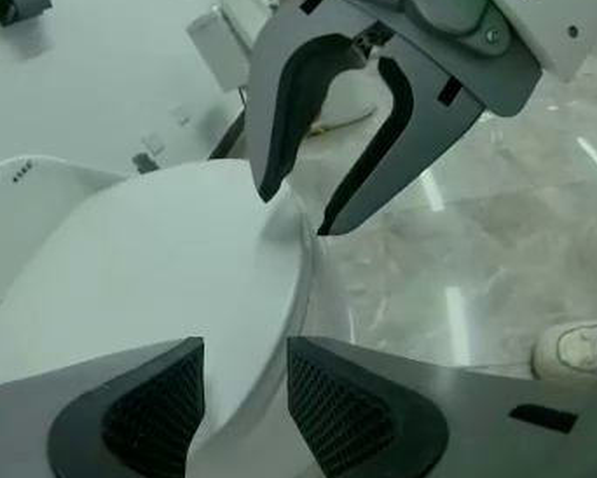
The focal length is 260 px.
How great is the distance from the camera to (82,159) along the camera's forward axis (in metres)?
0.625

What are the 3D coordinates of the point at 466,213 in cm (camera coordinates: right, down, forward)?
(40.3, -5.2, 60.0)

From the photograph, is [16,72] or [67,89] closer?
[16,72]

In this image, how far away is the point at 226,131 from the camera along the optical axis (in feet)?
4.478

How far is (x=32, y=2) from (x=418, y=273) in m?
1.281

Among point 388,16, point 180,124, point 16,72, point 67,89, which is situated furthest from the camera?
point 180,124

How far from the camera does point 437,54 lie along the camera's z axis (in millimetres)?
81

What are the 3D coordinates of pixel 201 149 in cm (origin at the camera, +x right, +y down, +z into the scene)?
(-46.3, -43.9, 117.6)

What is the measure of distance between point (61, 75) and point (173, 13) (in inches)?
30.78

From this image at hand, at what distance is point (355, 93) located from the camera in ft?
3.308

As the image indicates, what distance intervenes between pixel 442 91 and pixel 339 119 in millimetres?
1096

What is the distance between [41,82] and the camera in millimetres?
461

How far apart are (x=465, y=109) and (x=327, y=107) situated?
3.610 ft

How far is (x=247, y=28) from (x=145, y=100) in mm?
492

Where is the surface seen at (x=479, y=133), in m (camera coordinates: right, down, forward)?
(0.574, -0.308, 0.733)

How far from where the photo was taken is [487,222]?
56.6 cm

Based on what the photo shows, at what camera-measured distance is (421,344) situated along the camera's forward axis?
48.1cm

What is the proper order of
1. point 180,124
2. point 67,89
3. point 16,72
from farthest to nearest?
point 180,124, point 67,89, point 16,72

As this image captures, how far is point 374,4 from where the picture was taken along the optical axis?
0.078 m

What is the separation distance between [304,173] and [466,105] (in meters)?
0.844

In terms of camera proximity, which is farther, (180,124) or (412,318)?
(180,124)

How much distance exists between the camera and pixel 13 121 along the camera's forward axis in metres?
0.407
